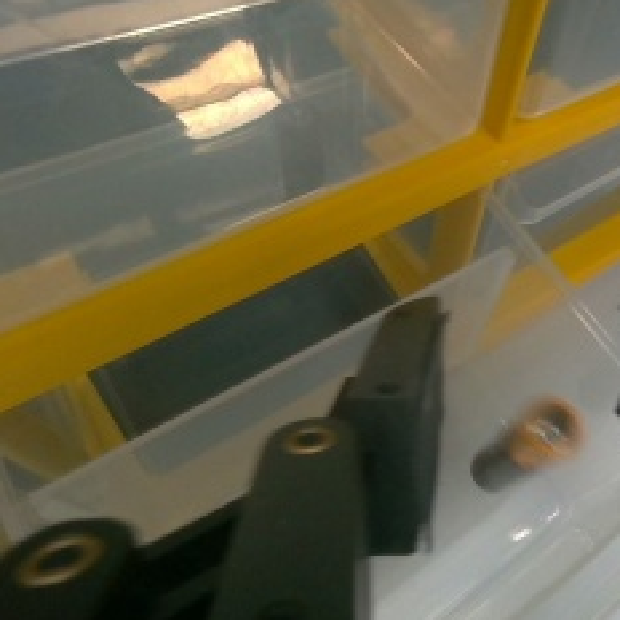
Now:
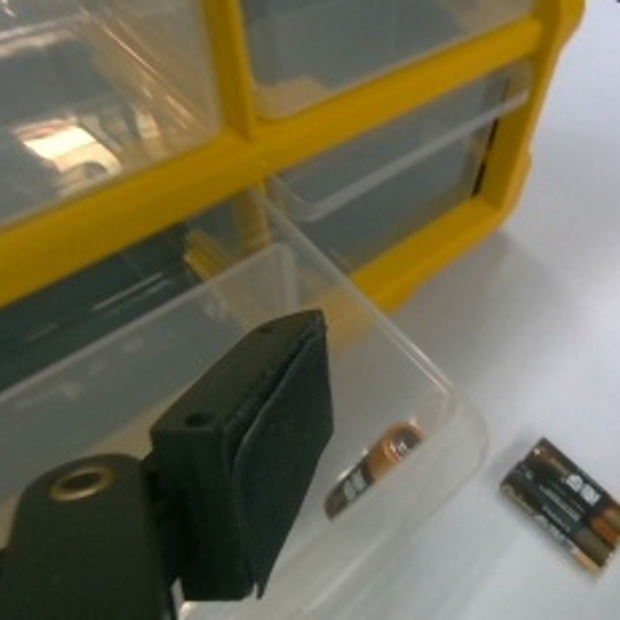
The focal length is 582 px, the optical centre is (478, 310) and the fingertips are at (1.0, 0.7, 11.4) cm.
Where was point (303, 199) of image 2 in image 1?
[528, 202]
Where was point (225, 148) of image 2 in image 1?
[475, 146]
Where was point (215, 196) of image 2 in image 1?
[450, 196]
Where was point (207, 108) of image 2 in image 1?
[468, 103]
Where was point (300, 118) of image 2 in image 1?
[547, 119]
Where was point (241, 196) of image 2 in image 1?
[470, 198]
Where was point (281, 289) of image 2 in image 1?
[489, 290]
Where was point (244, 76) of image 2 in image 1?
[521, 72]
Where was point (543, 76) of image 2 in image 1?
out of view
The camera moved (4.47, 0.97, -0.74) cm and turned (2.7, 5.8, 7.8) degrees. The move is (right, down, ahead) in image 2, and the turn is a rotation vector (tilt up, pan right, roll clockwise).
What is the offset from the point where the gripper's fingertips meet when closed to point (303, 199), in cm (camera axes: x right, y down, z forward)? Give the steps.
Match in image 1: (528, 202)
Lens distortion: small
With the camera's turn undone = (528, 202) rotated by (-2.7, -5.8, -7.8) degrees = (456, 229)
Parallax in x = 456 - 303 = 153 px
Pixels from centre = 456 - 478 = -22 px
Depth = (focal length × move right - pixels from centre × move ahead) / parallax = (582 × 4.47 - (-22) × (-0.74)) / 153 = (2601.54 - 16.28) / 153 = 2585.26 / 153 = 16.9 cm
Right of the camera = (x - centre x) × depth / focal length = (303 - 478) × 16.9 / 582 = -5.1 cm
Down from the camera = (y - centre y) × depth / focal length = (199 - 310) × 16.9 / 582 = -3.2 cm
Offset = (right, down, depth) - fingertips = (-5.1, -3.2, 16.9) - (1.0, 0.7, 11.4) = (-6.1, -3.9, 5.5) cm
Between the fingers? no
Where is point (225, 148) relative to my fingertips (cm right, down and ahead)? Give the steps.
Match in image 1: (475, 146)
Lens distortion: small
With the camera's turn undone = (475, 146) rotated by (-2.7, -5.8, -7.8) degrees = (396, 180)
Parallax in x = 396 - 225 = 171 px
Pixels from centre = 396 - 478 = -82 px
Depth = (focal length × move right - pixels from centre × move ahead) / parallax = (582 × 4.47 - (-82) × (-0.74)) / 171 = (2601.54 - 60.68) / 171 = 2540.86 / 171 = 14.9 cm
Right of the camera = (x - centre x) × depth / focal length = (225 - 478) × 14.9 / 582 = -6.5 cm
Down from the camera = (y - centre y) × depth / focal length = (148 - 310) × 14.9 / 582 = -4.1 cm
Offset = (right, down, depth) - fingertips = (-6.5, -4.1, 14.9) - (1.0, 0.7, 11.4) = (-7.5, -4.8, 3.5) cm
Between the fingers? no
